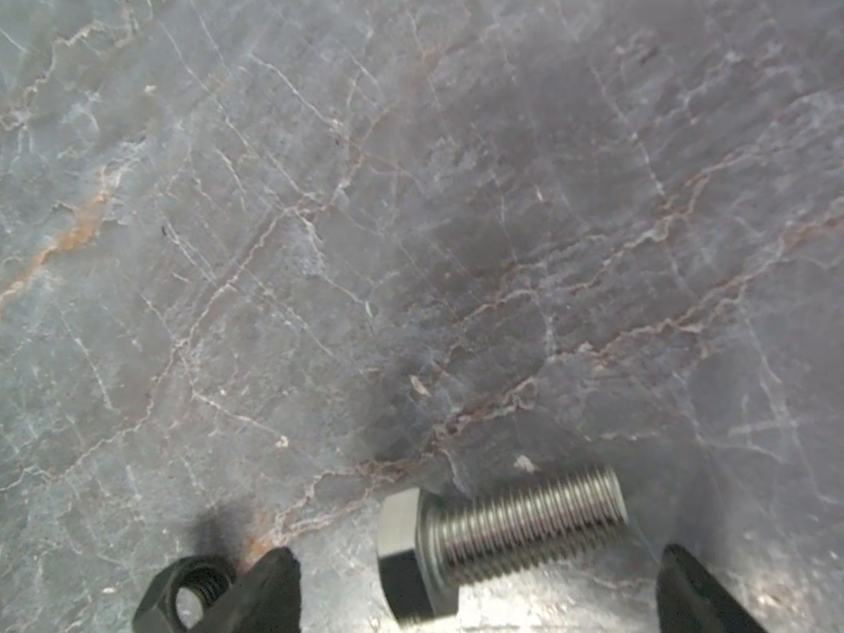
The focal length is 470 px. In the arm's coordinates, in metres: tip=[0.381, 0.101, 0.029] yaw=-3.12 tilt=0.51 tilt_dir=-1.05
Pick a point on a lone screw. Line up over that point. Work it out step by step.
Lone screw: at (516, 522)
Where the gripper would land: (478, 566)
Error right in the picture ≈ 0.008 m
Error up in the picture ≈ 0.009 m
Picture right, in the arm's axes = (cos(yaw), sin(yaw)) = (cos(-3.12), sin(-3.12)) = (-1.000, -0.022)
Picture up, in the arm's axes = (-sin(yaw), cos(yaw)) = (0.022, -1.000)
Move = error right × picture right + error up × picture up = 0.008 × (-1.000, -0.022) + 0.009 × (0.022, -1.000) = (-0.008, -0.009) m
Goal = tip + move = (0.381, 0.101) + (-0.008, -0.009) = (0.373, 0.092) m
Distance to move = √((-0.008)² + (-0.009)²) = 0.012 m
Lined up before the move (within 0.02 m)? 0.012 < 0.02, so yes
